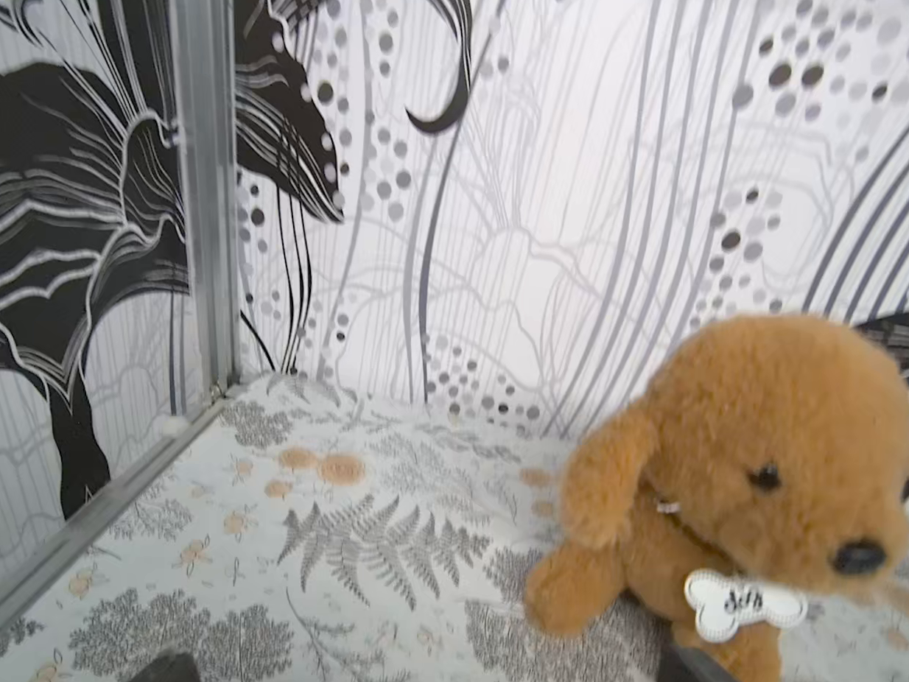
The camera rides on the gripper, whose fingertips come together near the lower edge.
the brown plush dog at [731, 496] forward offset from the gripper tips along the gripper's pointing direction (cm)	13
required lateral move for the brown plush dog at [731, 496]	right
